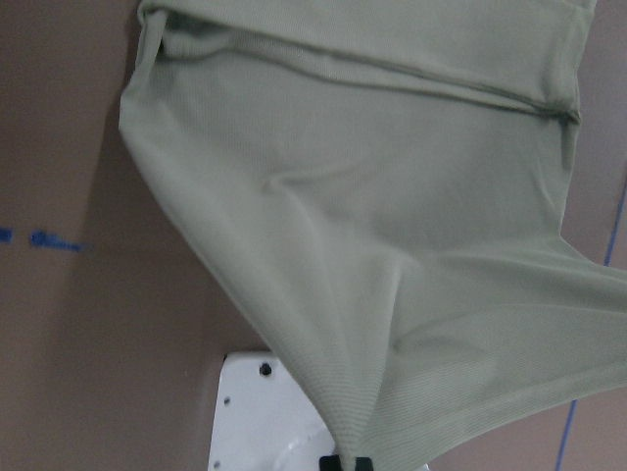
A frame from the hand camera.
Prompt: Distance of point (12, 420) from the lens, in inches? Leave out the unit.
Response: 13.0

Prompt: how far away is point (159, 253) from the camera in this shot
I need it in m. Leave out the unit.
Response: 0.360

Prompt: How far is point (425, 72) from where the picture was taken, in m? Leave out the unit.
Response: 0.424

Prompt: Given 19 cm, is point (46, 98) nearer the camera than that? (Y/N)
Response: N.

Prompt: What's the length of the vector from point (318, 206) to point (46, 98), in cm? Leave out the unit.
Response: 21.5

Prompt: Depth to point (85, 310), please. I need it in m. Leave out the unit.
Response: 0.343

